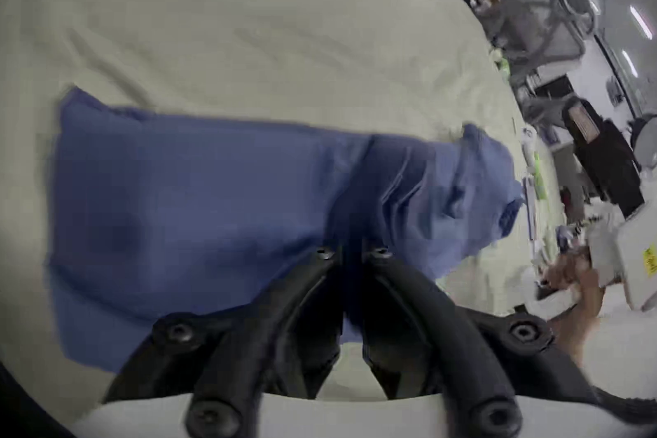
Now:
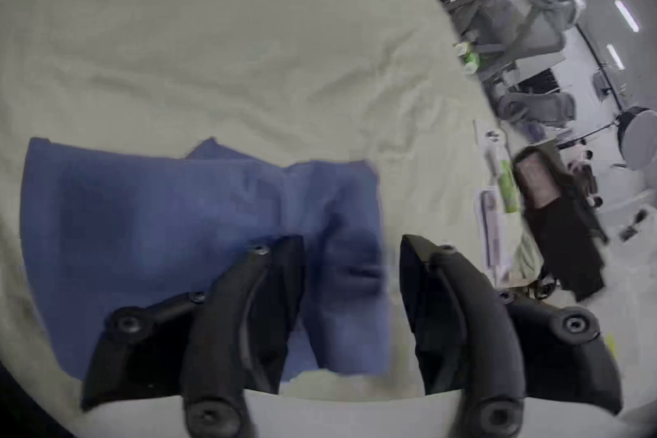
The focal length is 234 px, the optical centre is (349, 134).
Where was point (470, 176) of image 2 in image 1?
[515, 163]
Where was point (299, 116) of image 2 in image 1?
[431, 97]
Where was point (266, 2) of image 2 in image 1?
[387, 4]
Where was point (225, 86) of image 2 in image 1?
[390, 67]
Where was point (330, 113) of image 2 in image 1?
[443, 98]
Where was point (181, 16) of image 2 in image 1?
[343, 3]
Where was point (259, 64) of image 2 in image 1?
[402, 55]
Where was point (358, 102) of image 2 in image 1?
[454, 93]
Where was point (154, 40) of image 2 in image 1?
[333, 18]
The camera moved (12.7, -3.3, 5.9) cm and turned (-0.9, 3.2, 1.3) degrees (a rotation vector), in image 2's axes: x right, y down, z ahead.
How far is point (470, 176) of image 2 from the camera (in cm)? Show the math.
In image 1: (515, 163)
Lens distortion: too large to triangulate
Depth ≈ 44.7 cm
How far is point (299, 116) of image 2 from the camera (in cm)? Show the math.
In image 1: (431, 97)
Lens distortion: small
With the camera's turn undone = (431, 97) rotated by (0.9, -3.2, -1.3) degrees = (416, 92)
Shift in x = 416 - 299 = 117 px
Pixels from centre = 416 - 349 = 67 px
Depth = (focal length · move right - pixels from centre · move ahead) / shift = (234 · 12.7 - 67 · 5.9) / 117 = (2971.8 - 395.3) / 117 = 2576.5 / 117 = 22.0 cm
